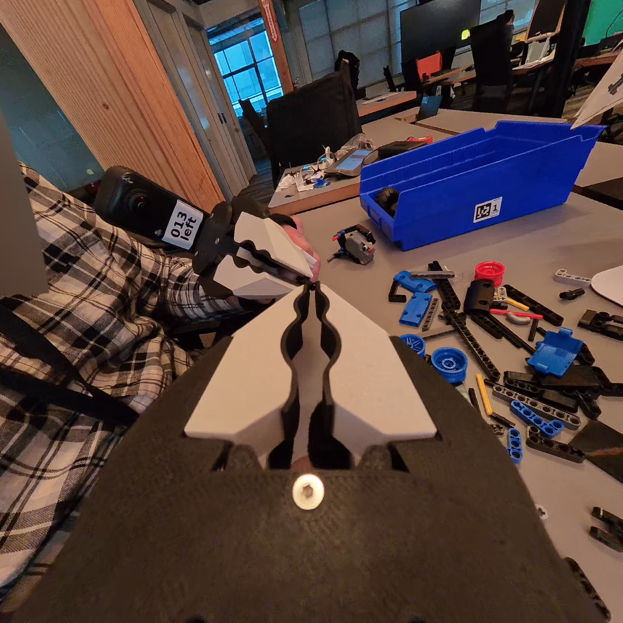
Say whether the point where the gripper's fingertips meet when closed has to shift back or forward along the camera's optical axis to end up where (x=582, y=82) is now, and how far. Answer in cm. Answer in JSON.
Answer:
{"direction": "forward", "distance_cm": 154.5}

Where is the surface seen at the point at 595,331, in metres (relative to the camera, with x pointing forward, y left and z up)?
(0.245, -0.266, -0.018)

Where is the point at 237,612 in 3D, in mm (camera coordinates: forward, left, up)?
(37, 10, -42)

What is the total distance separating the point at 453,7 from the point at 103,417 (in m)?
6.975

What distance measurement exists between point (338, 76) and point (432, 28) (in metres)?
5.604

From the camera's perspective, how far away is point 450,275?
0.346 metres

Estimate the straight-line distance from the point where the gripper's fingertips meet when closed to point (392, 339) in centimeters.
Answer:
7.0

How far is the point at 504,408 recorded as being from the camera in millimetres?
219

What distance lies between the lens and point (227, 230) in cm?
22.6

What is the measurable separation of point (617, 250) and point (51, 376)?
0.609 m

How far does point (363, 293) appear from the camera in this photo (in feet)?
1.265

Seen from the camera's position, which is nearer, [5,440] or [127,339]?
[5,440]

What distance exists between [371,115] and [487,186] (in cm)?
165.6

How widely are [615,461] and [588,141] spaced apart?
41.7 centimetres

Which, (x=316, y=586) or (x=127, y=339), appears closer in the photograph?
(x=316, y=586)

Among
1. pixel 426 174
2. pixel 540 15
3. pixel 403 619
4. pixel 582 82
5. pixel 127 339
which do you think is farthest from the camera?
pixel 540 15

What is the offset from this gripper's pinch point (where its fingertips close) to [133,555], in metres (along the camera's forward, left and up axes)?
(-0.111, 0.029, -0.054)

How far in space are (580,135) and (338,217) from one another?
41.0 cm

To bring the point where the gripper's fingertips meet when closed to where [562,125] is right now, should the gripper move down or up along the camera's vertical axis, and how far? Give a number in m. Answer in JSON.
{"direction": "up", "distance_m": 0.268}

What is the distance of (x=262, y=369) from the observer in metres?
0.081

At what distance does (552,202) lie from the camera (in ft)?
1.355

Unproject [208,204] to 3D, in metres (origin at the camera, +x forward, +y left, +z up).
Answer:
(0.688, 0.272, 0.282)

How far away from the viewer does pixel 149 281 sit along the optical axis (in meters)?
0.404

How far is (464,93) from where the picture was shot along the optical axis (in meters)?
3.913

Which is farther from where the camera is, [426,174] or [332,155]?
[332,155]

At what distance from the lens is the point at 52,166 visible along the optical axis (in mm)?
2579

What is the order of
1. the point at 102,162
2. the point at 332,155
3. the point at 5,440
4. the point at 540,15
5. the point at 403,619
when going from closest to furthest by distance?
the point at 403,619 < the point at 5,440 < the point at 102,162 < the point at 332,155 < the point at 540,15
